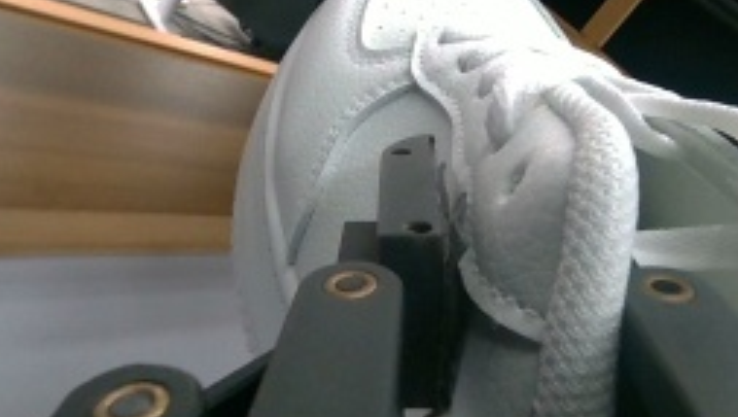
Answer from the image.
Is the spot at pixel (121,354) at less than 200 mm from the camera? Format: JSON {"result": false}
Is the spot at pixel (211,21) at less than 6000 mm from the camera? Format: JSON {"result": true}
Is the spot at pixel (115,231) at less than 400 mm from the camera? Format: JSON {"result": true}
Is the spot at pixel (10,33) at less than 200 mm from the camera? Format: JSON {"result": false}
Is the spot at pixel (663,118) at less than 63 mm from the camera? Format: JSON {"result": false}
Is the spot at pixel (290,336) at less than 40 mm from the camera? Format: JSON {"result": false}
